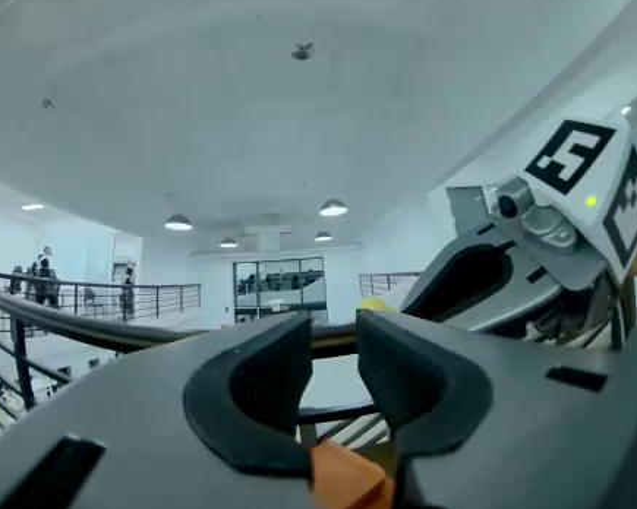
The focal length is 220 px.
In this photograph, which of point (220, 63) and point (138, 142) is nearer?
point (220, 63)

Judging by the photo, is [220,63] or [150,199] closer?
[220,63]

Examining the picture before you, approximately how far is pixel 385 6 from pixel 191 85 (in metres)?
2.433

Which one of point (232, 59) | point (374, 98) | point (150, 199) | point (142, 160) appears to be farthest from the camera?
point (150, 199)

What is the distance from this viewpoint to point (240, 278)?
24.267 ft

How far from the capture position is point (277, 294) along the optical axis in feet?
24.538

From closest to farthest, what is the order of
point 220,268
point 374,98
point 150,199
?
point 374,98 < point 150,199 < point 220,268

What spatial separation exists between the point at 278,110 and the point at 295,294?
590.2cm

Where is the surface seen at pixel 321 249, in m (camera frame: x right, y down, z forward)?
(0.097, -0.171, 7.637)

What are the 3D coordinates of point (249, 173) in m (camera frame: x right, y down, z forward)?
(-1.408, -1.587, 4.128)

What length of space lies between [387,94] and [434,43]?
0.931 m

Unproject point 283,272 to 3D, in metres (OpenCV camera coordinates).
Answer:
(-1.193, 0.634, 7.583)

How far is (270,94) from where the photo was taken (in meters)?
2.351

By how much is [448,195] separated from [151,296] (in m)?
6.920

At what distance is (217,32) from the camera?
143.0 centimetres

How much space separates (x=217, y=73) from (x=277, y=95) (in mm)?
814

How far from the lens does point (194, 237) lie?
6.441m

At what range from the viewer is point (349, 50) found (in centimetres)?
175.1

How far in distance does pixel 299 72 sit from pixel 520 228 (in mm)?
2903

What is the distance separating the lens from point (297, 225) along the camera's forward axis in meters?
7.195

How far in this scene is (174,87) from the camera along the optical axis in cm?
200.6

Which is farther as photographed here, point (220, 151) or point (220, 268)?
point (220, 268)

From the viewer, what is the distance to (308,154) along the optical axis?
12.232ft
